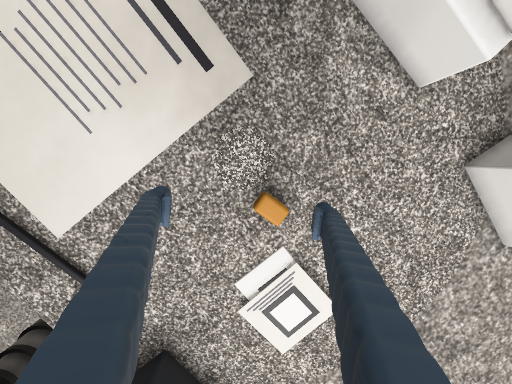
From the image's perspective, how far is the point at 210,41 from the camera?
1.237 ft

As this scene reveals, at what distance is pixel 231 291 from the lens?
0.46 metres

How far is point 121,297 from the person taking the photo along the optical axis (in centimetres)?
7.8

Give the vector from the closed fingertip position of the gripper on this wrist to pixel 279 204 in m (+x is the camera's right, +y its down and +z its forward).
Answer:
(0.060, -0.003, 0.091)

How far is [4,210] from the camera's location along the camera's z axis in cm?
40.3

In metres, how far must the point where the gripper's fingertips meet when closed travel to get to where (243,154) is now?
0.15

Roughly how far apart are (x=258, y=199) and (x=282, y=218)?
56mm

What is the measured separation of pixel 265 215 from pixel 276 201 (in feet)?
0.11

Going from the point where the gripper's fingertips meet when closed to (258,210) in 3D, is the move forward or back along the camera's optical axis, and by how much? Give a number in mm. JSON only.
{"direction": "forward", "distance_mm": 89}

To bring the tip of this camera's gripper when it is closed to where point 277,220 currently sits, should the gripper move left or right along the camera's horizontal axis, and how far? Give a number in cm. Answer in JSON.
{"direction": "right", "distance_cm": 5.6}

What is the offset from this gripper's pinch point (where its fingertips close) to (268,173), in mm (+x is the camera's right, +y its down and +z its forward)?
(42, -62, 120)

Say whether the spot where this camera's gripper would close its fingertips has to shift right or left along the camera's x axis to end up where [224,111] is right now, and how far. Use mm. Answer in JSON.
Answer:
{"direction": "left", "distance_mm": 41}

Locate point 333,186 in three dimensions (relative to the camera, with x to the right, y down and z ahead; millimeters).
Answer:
(155, -11, 433)

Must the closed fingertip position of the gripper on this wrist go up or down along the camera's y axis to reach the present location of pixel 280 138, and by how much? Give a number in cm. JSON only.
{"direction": "up", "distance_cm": 12.8}

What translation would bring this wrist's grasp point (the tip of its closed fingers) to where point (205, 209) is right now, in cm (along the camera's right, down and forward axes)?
(-8.2, 0.8, 12.3)

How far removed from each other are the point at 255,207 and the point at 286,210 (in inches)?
2.23

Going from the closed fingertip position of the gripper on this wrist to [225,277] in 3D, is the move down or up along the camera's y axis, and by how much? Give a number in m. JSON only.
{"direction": "down", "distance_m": 0.151}

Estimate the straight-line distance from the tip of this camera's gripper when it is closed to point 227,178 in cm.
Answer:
13.3

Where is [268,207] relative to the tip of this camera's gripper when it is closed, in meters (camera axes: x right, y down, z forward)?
(0.040, 0.002, 0.089)

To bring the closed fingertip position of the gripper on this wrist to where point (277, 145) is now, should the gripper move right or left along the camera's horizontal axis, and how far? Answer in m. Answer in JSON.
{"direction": "right", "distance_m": 0.058}
